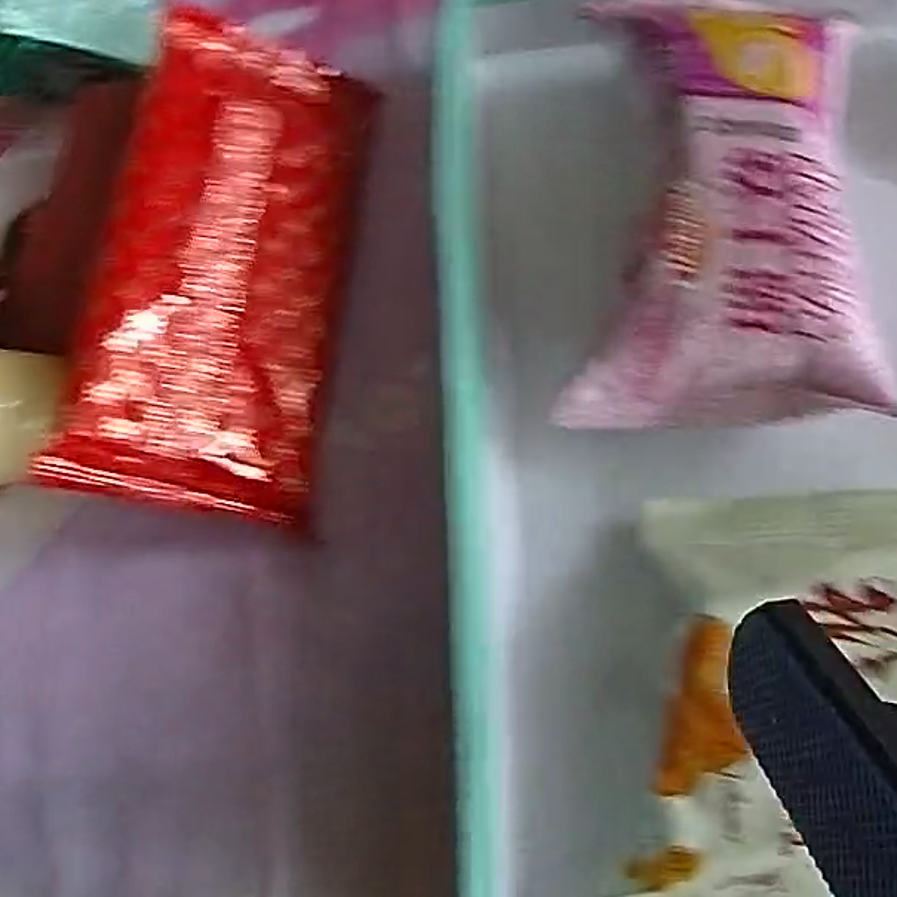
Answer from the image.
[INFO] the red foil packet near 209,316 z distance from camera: 18.4 cm
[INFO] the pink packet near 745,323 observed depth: 14.8 cm
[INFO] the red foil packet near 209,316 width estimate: 5.4 cm
